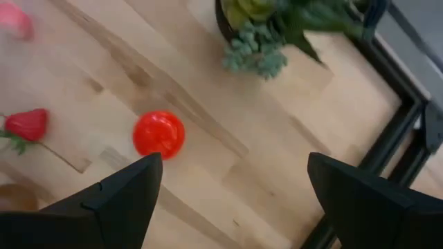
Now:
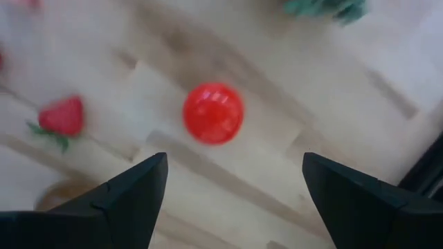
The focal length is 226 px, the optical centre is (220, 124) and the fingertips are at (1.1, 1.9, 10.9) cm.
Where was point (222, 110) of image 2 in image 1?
[165, 132]
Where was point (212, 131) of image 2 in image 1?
[155, 148]
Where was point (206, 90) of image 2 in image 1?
[154, 115]
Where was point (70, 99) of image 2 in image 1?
[38, 111]
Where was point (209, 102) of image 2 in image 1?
[154, 124]
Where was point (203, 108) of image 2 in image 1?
[149, 128]
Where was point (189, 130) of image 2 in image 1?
[136, 147]
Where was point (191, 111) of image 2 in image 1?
[139, 130]
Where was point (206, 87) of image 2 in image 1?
[154, 113]
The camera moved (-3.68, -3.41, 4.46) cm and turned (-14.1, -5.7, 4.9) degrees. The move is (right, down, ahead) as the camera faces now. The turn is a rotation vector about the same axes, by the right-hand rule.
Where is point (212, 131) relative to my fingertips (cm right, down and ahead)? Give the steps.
In image 1: (155, 148)
Lens distortion: small
Without the rotation = (155, 148) rotated by (14.1, 5.7, -4.9) degrees = (179, 97)
Disparity in y = 97 - 131 = -34 px
Pixels from centre = 97 - 124 = -27 px
Depth = (focal length * move down - pixels from centre * move ahead) / disparity = (226 * (-3.41) - (-27) * 4.46) / (-34) = (-770.66 - (-120.42)) / (-34) = -650.24 / (-34) = 19.1 cm
Right of the camera = (x - centre x) * depth / focal length = (212 - 220) * 19.1 / 226 = -0.7 cm
Down from the camera = (y - centre y) * depth / focal length = (131 - 124) * 19.1 / 226 = 0.6 cm
From the fingertips = (right, down, depth) - fingertips = (-0.7, 0.6, 19.1) - (1.1, 1.9, 10.9) = (-1.8, -1.3, 8.2) cm
Is that point where the fingertips would close? no
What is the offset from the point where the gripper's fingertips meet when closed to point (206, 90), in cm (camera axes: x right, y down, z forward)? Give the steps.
In image 1: (154, 115)
Lens distortion: small
Without the rotation = (154, 115) rotated by (14.1, 5.7, -4.9) degrees = (173, 63)
Disparity in x = 173 - 206 = -33 px
Pixels from centre = 173 - 220 = -47 px
Depth = (focal length * move right - pixels from centre * move ahead) / disparity = (226 * (-3.68) - (-47) * 4.46) / (-33) = (-831.68 - (-209.62)) / (-33) = -622.06 / (-33) = 18.9 cm
Right of the camera = (x - centre x) * depth / focal length = (206 - 220) * 18.9 / 226 = -1.2 cm
Down from the camera = (y - centre y) * depth / focal length = (90 - 124) * 18.9 / 226 = -2.8 cm
From the fingertips = (right, down, depth) - fingertips = (-1.2, -2.8, 18.9) - (1.1, 1.9, 10.9) = (-2.3, -4.7, 8.0) cm
Is that point where the fingertips would close? no
